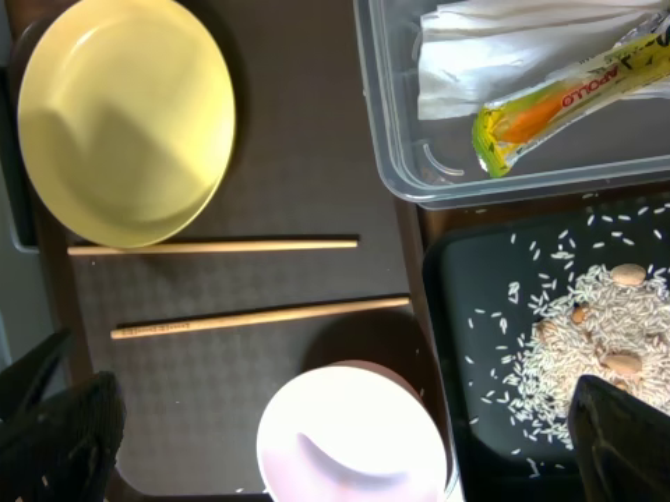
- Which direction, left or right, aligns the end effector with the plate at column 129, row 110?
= left
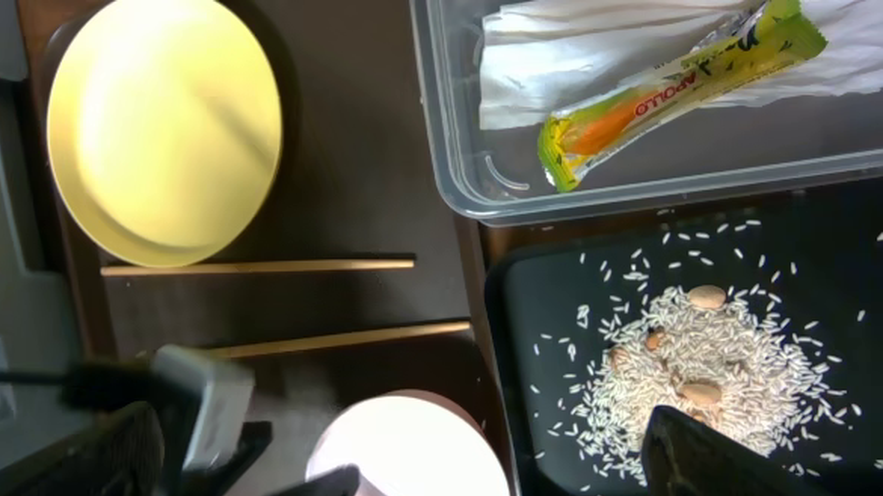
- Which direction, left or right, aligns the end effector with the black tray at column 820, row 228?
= right
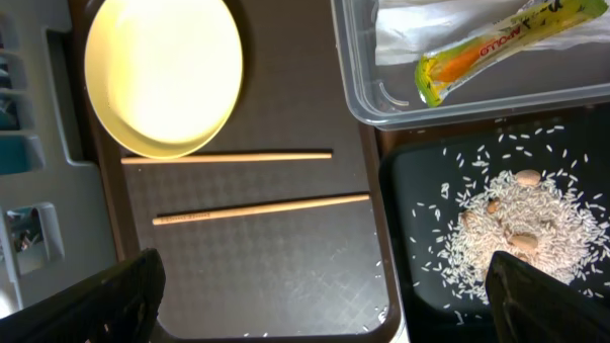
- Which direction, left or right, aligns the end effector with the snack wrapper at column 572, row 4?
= right
